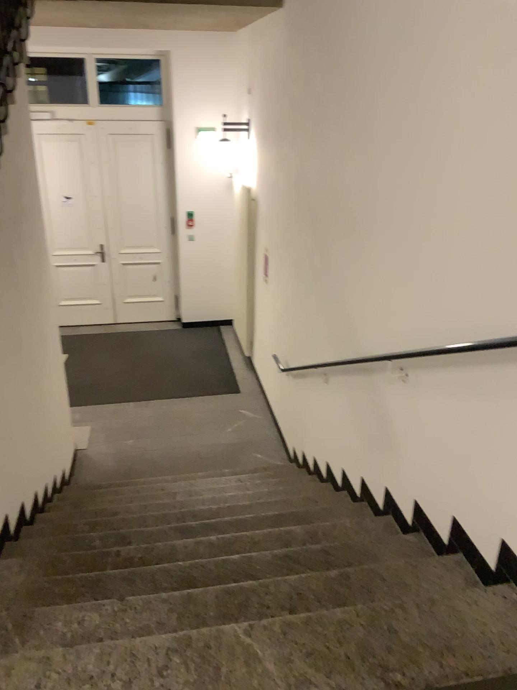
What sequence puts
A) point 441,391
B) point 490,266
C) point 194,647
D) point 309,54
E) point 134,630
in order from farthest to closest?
point 309,54, point 441,391, point 490,266, point 134,630, point 194,647

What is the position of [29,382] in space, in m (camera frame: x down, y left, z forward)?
(0.28, 1.41, 3.55)

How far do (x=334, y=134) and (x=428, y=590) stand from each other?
2.46 m

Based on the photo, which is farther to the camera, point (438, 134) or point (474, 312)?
point (438, 134)

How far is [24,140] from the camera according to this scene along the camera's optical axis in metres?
3.52

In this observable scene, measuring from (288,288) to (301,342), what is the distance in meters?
0.41

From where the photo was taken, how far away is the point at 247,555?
2.42 meters

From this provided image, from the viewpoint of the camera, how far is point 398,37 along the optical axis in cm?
247

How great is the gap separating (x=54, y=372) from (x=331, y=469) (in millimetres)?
1881

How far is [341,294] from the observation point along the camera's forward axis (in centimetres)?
342

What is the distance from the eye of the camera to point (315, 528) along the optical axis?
2.80 m

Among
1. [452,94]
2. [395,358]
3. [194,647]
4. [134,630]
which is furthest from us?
[395,358]

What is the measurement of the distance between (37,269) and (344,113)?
2126mm

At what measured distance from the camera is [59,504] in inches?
146

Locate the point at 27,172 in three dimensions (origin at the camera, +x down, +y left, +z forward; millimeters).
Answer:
(-1043, 1459, 3625)

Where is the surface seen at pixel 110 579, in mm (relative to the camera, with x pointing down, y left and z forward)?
(920, 560, 2180)

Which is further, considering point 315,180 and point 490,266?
point 315,180

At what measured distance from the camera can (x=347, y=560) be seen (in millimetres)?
2312

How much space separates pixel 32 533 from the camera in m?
3.00

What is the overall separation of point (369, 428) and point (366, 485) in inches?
13.1

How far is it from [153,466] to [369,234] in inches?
108

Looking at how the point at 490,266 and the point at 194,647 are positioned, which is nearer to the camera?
the point at 194,647

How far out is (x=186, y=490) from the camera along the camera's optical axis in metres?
3.85
